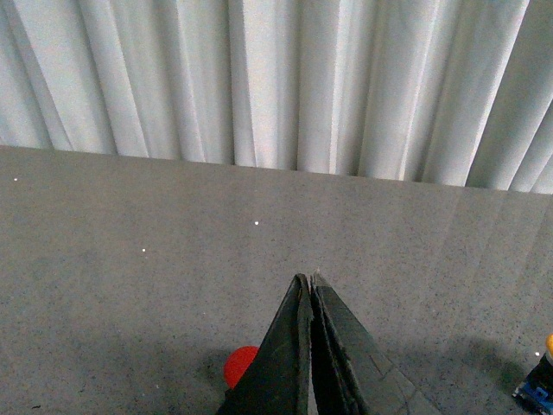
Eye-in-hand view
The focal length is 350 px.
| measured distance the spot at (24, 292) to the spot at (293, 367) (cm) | 48.7 |
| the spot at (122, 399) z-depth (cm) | 31.5 |
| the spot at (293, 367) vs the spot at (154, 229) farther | spot at (154, 229) |
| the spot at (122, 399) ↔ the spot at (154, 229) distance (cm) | 27.6 |
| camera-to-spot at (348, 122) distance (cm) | 66.6 |
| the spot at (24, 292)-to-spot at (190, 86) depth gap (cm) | 20.5 |
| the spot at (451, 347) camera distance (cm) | 36.6 |
